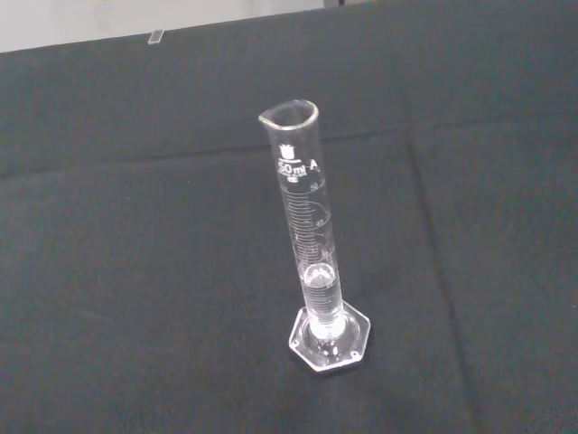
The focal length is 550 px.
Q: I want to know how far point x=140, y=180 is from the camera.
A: Approximately 59.6 cm
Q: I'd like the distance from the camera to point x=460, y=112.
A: Approximately 60.2 cm
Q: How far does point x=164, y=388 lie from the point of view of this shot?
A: Approximately 40.5 cm
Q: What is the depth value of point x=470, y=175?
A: Approximately 52.5 cm
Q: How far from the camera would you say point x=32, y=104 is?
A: Approximately 75.7 cm
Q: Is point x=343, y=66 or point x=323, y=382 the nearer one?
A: Point x=323, y=382
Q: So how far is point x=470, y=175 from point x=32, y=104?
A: Approximately 58.1 cm
